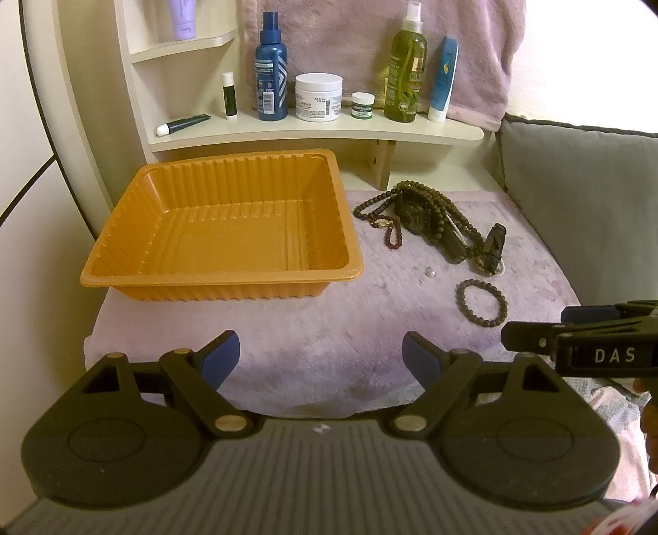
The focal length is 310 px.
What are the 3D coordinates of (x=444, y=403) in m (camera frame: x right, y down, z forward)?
(0.029, 0.034, 0.065)

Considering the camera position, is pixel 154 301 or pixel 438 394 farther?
pixel 154 301

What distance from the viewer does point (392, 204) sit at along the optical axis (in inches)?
16.60

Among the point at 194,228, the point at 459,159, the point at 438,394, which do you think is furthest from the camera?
the point at 459,159

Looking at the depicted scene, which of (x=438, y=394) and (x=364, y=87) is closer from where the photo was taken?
(x=438, y=394)

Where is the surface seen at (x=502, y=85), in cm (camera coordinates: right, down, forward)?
(29.3, -29.0, 39.0)

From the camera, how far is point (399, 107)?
0.386 metres

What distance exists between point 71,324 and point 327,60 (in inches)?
23.44

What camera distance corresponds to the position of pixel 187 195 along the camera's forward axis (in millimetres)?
388

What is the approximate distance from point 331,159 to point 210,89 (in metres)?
0.220

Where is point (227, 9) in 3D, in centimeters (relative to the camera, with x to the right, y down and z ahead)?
(-13.0, -34.1, 30.3)

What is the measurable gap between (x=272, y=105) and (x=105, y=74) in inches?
11.43

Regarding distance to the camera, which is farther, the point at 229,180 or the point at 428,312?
the point at 229,180

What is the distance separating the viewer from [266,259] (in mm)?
347

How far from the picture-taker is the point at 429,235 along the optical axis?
0.374 metres

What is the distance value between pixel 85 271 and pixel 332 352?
253mm

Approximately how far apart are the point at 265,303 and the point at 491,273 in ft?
0.852

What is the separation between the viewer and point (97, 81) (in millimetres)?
333

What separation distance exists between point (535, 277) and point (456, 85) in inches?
12.23

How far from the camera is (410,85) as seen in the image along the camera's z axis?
359 millimetres

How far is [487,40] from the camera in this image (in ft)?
1.091

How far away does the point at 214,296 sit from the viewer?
0.972 ft

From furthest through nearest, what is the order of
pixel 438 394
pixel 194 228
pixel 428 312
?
pixel 194 228
pixel 428 312
pixel 438 394
